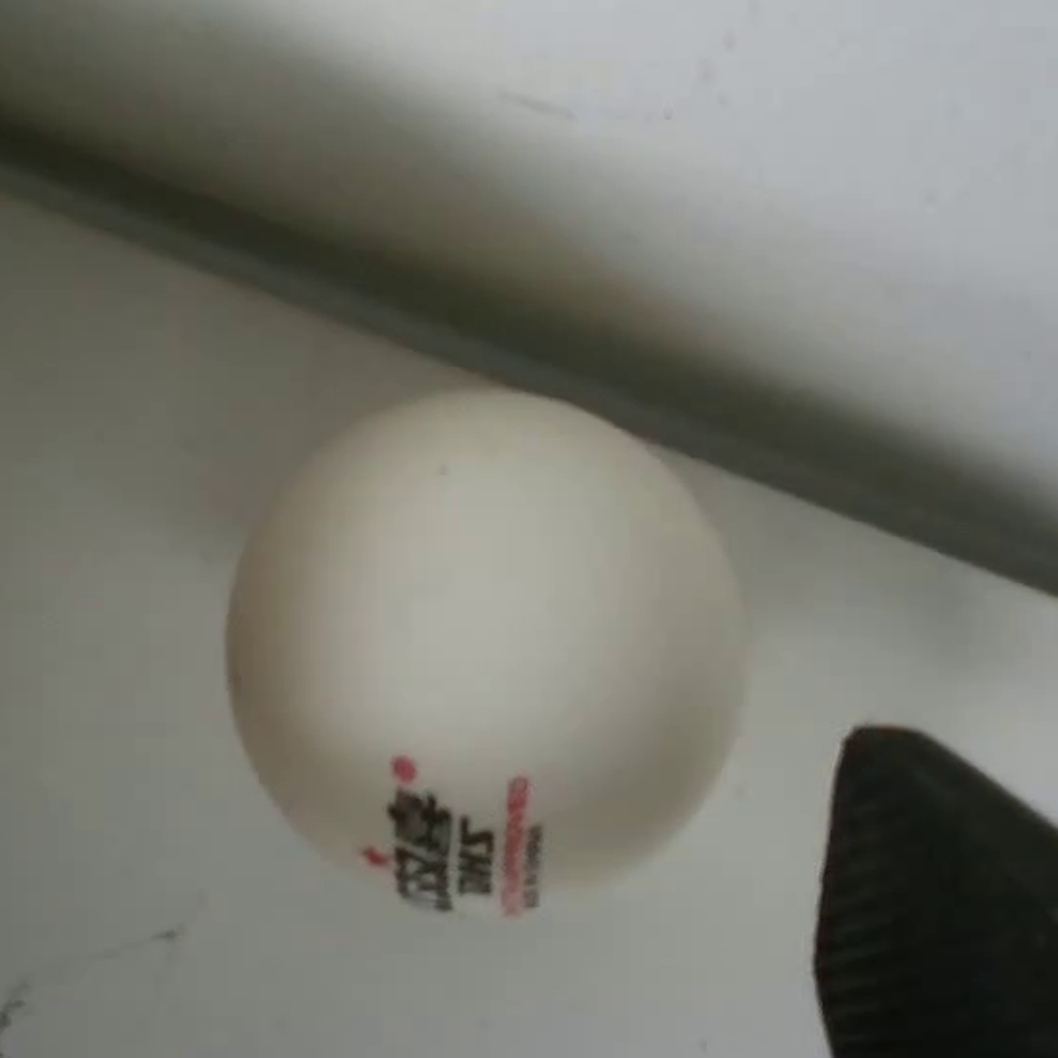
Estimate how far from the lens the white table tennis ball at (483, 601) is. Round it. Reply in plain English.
The distance from the camera to the white table tennis ball at (483, 601) is 5 in.
